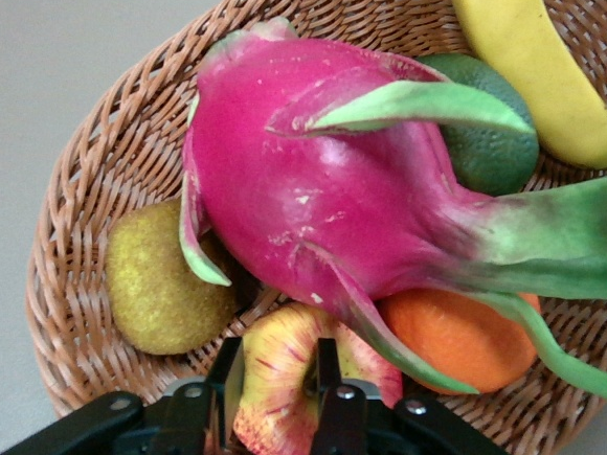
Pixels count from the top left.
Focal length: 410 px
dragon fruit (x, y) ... 322,201
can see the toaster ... 0
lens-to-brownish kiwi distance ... 0.162 m
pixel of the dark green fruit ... 490,142
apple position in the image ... 282,371
